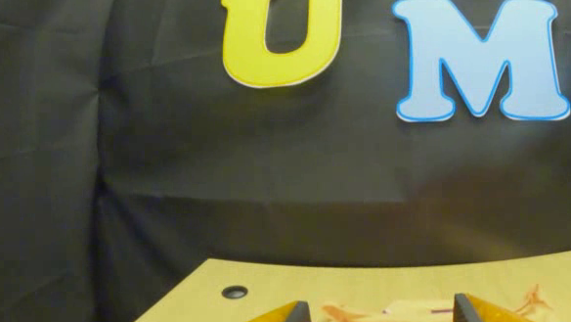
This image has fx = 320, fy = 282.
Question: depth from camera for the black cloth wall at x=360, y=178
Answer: Approx. 66.3 cm.

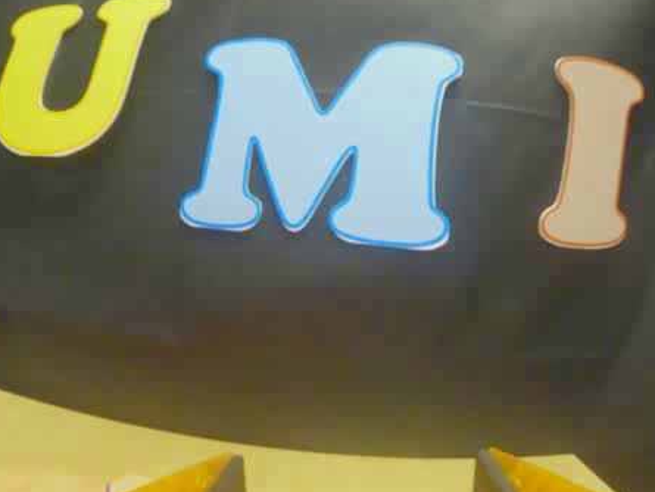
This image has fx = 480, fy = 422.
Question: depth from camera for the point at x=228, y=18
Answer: Approx. 59.0 cm.

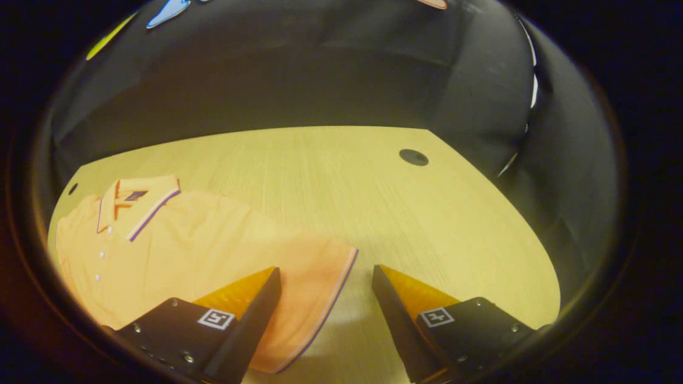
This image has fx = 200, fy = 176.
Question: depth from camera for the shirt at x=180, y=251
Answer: Approx. 12.9 cm.

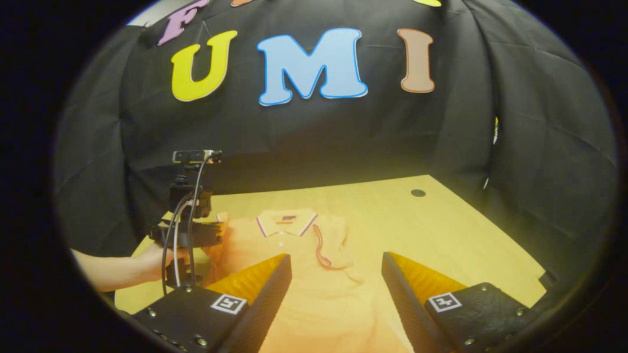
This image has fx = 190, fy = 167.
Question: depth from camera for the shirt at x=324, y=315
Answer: Approx. 24.9 cm.

